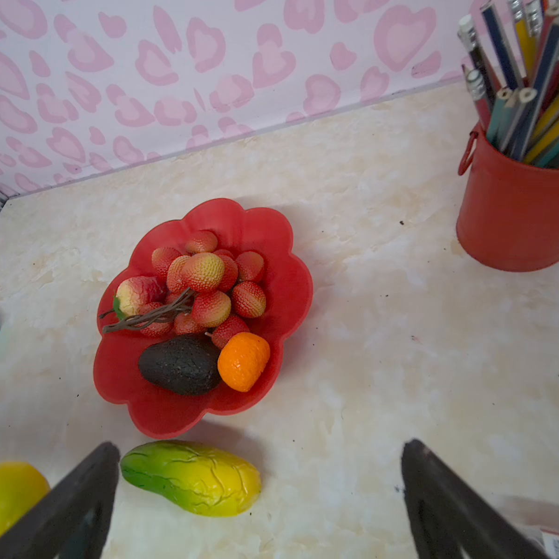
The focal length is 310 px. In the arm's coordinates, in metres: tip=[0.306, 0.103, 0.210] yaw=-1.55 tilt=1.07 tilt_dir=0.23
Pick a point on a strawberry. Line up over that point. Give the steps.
Strawberry: pixel (248, 296)
Going straight down, the gripper lands at: (343, 479)
Error right in the image ≈ -0.067 m
Error up in the image ≈ 0.152 m
Image right, in the arm's axes = (cos(yaw), sin(yaw)) = (cos(-1.55), sin(-1.55)) = (0.021, -1.000)
Image up, in the arm's axes = (-sin(yaw), cos(yaw)) = (1.000, 0.021)
Move = error right · image right + error up · image up = -0.067 · (0.021, -1.000) + 0.152 · (1.000, 0.021) = (0.151, 0.070) m
New position = tip + move = (0.306, 0.103) + (0.151, 0.070) = (0.457, 0.173) m
Distance to move = √(0.151² + 0.070²) = 0.166 m
Lined up to begin with (within 0.02 m)? 0.166 ≥ 0.02, so no
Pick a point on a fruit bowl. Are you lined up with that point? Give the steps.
Fruit bowl: pixel (164, 414)
Going straight down, the gripper lands at: (343, 479)
Error right in the image ≈ -0.152 m
Error up in the image ≈ 0.051 m
Image right, in the arm's axes = (cos(yaw), sin(yaw)) = (cos(-1.55), sin(-1.55)) = (0.021, -1.000)
Image up, in the arm's axes = (-sin(yaw), cos(yaw)) = (1.000, 0.021)
Move = error right · image right + error up · image up = -0.152 · (0.021, -1.000) + 0.051 · (1.000, 0.021) = (0.048, 0.153) m
New position = tip + move = (0.306, 0.103) + (0.048, 0.153) = (0.354, 0.256) m
Distance to move = √(0.048² + 0.153²) = 0.160 m
Lined up (within 0.02 m)? 0.160 ≥ 0.02, so no
